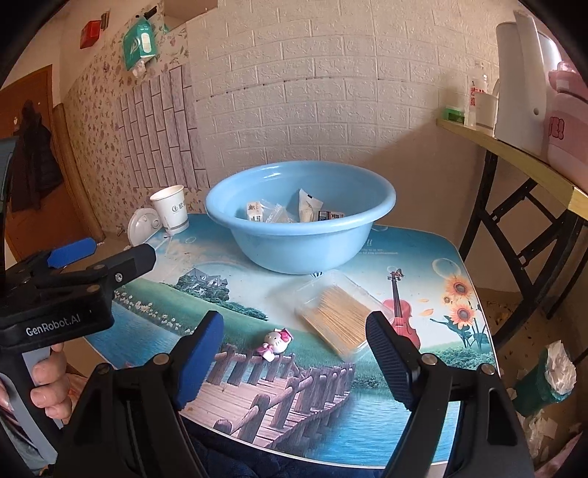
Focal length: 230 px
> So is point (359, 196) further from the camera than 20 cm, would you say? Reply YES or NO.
YES
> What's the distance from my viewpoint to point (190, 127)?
Approx. 77.1 cm
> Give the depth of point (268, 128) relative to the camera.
Approx. 70.2 cm
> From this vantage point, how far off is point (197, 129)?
Approx. 77.0 cm
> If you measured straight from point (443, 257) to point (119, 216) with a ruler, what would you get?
Approx. 194.8 cm
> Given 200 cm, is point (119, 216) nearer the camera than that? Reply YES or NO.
YES
